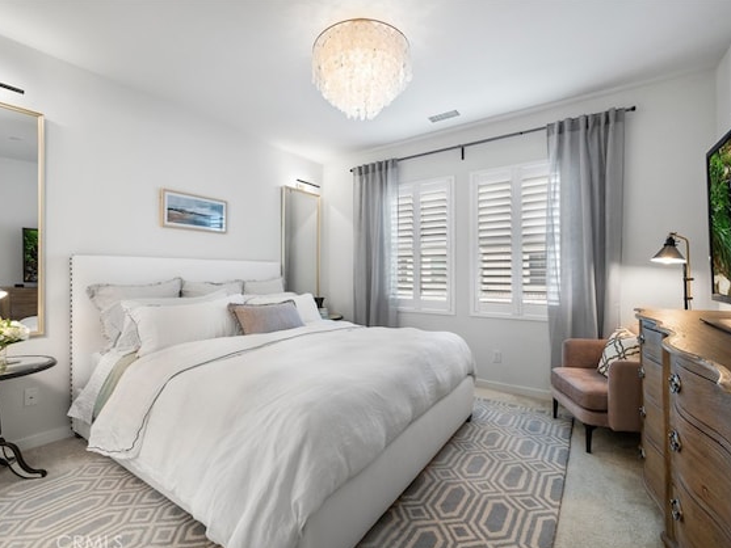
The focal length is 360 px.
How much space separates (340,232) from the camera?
4749 mm

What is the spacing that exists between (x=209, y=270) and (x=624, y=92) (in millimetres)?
4002

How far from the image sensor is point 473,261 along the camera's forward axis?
3811 mm

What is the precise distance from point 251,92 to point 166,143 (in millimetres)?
902

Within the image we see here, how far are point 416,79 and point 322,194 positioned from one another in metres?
2.34

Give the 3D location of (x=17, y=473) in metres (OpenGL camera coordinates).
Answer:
(-2.01, -1.16, -2.04)

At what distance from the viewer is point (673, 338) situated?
4.15 ft

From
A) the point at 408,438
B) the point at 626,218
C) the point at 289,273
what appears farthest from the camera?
the point at 289,273

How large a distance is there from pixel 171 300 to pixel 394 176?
275cm

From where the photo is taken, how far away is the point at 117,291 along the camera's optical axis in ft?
8.61

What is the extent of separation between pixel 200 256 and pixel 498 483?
120 inches

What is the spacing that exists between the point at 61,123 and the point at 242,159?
1574 millimetres

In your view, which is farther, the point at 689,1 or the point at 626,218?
the point at 626,218

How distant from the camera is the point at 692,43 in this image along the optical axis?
2.46 meters

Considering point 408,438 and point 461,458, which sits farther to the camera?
point 461,458

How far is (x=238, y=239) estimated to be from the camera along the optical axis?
3818 millimetres

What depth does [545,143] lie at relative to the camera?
342 cm

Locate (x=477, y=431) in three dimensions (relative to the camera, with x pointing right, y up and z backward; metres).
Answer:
(0.84, -1.19, -2.70)

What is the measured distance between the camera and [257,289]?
11.9ft

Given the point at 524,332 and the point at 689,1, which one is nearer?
the point at 689,1

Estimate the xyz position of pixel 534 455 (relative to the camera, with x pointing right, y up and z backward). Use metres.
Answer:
(1.11, -1.19, -2.35)

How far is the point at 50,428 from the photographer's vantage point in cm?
248

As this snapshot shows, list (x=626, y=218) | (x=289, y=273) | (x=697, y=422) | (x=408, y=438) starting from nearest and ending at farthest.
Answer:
1. (x=697, y=422)
2. (x=408, y=438)
3. (x=626, y=218)
4. (x=289, y=273)
